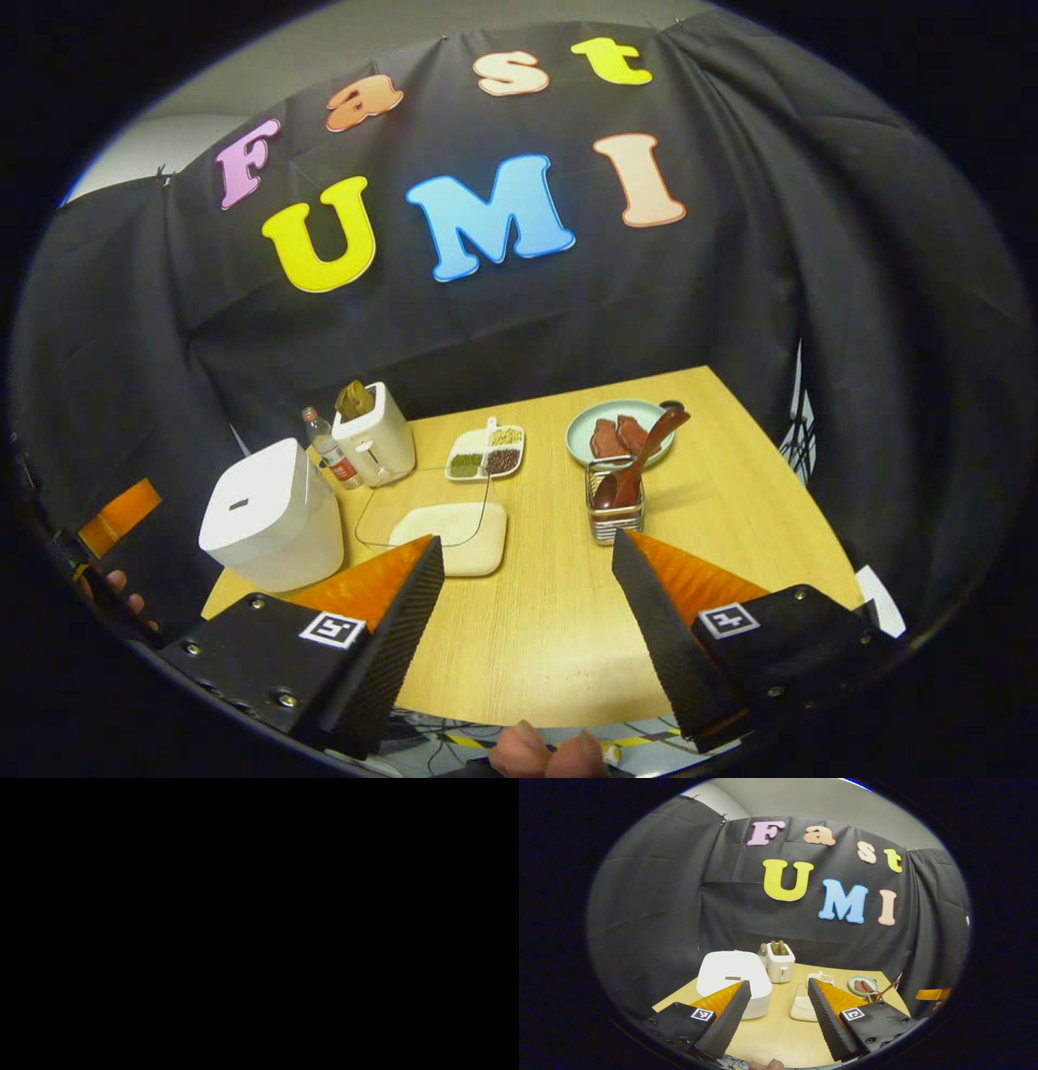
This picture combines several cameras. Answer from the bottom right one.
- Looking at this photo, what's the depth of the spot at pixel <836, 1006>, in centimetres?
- about 7.9 centimetres
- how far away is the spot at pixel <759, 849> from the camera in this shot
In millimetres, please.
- about 863 millimetres
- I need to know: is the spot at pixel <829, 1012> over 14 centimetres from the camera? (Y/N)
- N
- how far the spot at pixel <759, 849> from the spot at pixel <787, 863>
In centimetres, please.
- about 29.3 centimetres
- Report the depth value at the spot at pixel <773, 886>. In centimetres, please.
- about 87.5 centimetres
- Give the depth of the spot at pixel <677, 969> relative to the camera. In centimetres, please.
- about 74.2 centimetres
